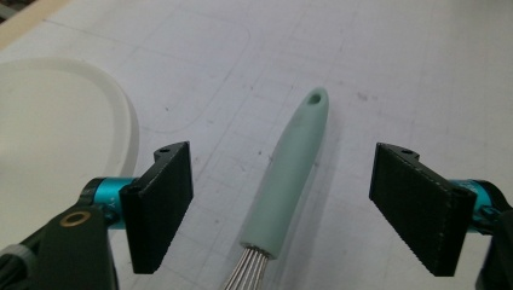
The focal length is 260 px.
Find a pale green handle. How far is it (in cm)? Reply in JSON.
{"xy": [286, 178], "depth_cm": 15.2}
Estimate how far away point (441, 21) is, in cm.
26.8
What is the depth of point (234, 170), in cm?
18.2
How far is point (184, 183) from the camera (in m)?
0.10
